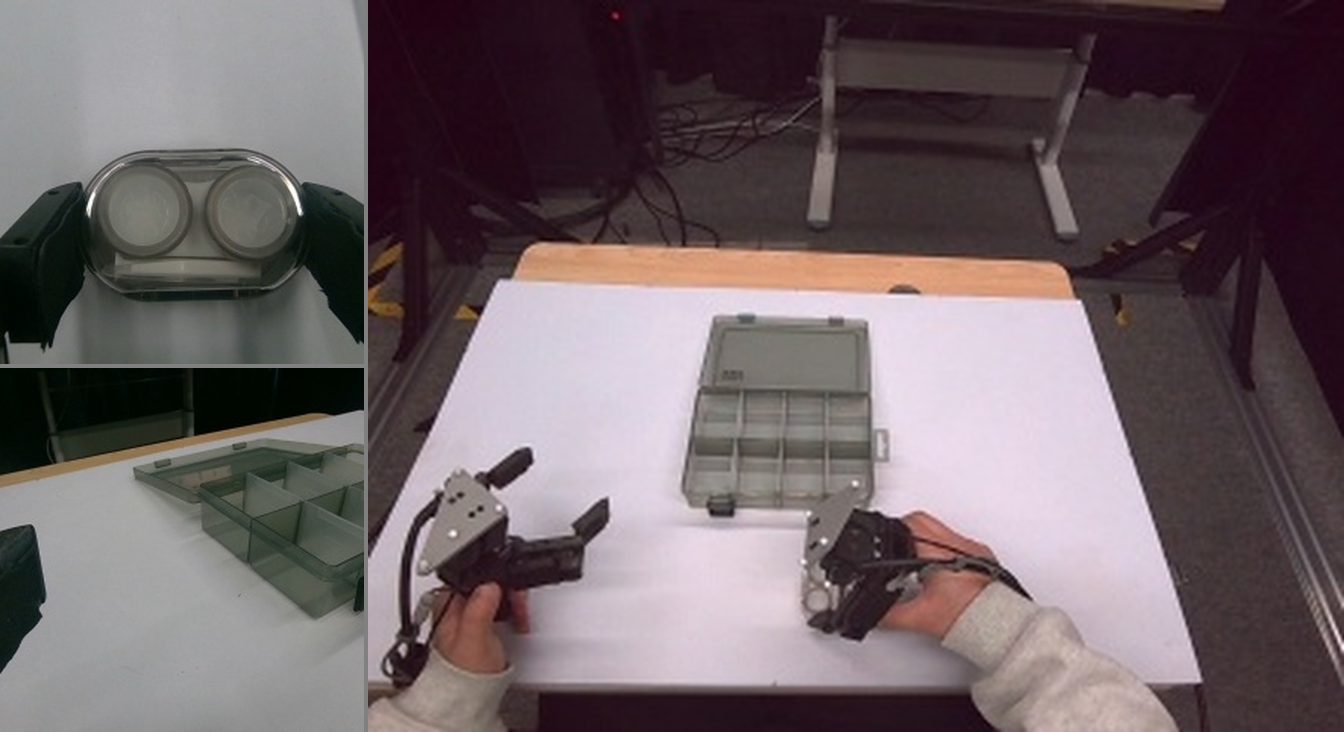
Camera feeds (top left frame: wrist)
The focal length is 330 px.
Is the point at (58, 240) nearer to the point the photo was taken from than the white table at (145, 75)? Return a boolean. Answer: true
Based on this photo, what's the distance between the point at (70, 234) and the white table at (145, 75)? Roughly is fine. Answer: 0.07 metres
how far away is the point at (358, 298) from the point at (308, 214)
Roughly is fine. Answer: 0.02 metres
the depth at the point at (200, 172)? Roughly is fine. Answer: 0.08 metres
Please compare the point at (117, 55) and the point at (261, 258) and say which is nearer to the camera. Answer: the point at (261, 258)
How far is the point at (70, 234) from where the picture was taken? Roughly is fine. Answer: 0.08 metres
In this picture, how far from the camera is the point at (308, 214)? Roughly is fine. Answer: 0.09 metres
